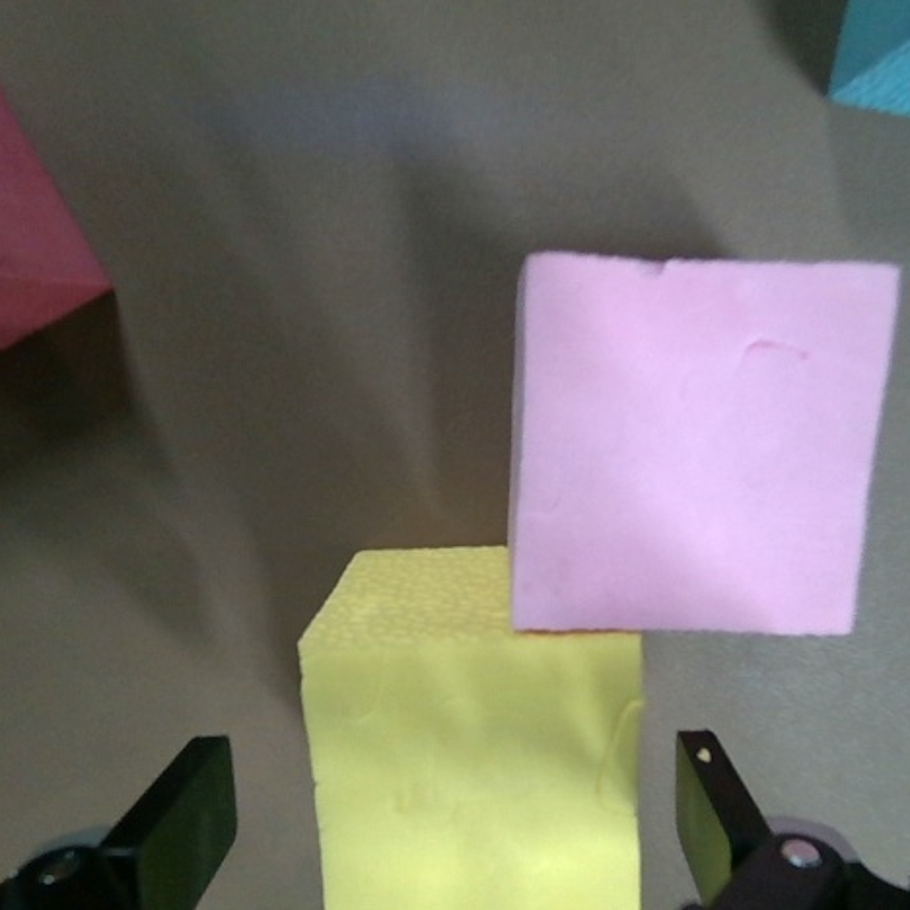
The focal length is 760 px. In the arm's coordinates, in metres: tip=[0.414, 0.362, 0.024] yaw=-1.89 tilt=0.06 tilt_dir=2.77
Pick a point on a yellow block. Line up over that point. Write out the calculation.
Yellow block: at (473, 743)
Going straight down, the gripper lands at: (456, 744)
Offset right in the image: about 0.005 m
Offset up in the image: about 0.016 m
Image right, in the arm's axes = (cos(yaw), sin(yaw)) = (cos(-1.89), sin(-1.89)) = (-0.314, -0.949)
Image up, in the arm's axes = (-sin(yaw), cos(yaw)) = (0.949, -0.314)
Move = offset right * image right + offset up * image up = 0.005 * (-0.314, -0.949) + 0.016 * (0.949, -0.314) = (0.014, -0.010) m
Target = tip + move = (0.414, 0.362) + (0.014, -0.010) = (0.428, 0.352) m
Distance to move = sqrt(0.014^2 + (-0.010)^2) = 0.017 m
Lined up to begin with (within 0.02 m)? 0.017 < 0.02, so yes
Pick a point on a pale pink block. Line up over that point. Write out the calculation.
Pale pink block: at (699, 399)
Going straight down, the gripper lands at: (456, 744)
Offset right in the image: about 0.043 m
Offset up in the image: about 0.076 m
Image right, in the arm's axes = (cos(yaw), sin(yaw)) = (cos(-1.89), sin(-1.89)) = (-0.314, -0.949)
Image up, in the arm's axes = (-sin(yaw), cos(yaw)) = (0.949, -0.314)
Move = offset right * image right + offset up * image up = 0.043 * (-0.314, -0.949) + 0.076 * (0.949, -0.314) = (0.059, -0.065) m
Target = tip + move = (0.414, 0.362) + (0.059, -0.065) = (0.473, 0.297) m
Distance to move = sqrt(0.059^2 + (-0.065)^2) = 0.088 m
Lined up to begin with (within 0.02 m)? 0.088 >= 0.02, so no
